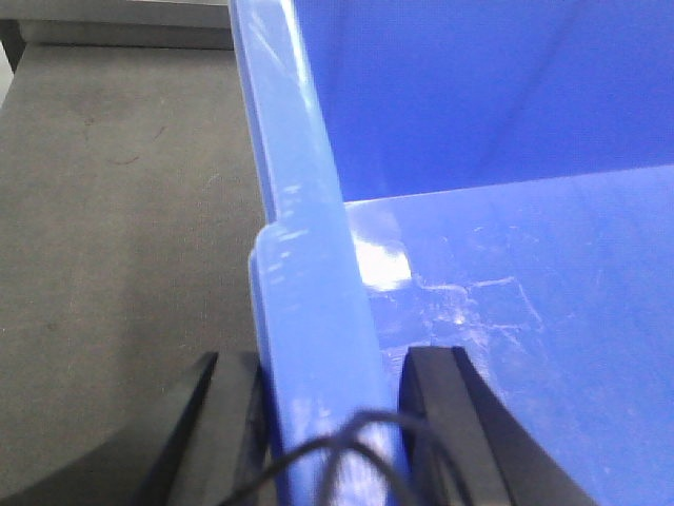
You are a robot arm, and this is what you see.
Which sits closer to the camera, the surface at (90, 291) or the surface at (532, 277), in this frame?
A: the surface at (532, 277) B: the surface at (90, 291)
A

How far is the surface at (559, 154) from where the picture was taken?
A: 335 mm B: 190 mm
A

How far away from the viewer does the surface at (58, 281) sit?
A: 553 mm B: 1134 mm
A

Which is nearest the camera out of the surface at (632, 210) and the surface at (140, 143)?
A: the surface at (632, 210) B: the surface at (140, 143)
A

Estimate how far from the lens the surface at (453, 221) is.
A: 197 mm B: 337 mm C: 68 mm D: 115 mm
B

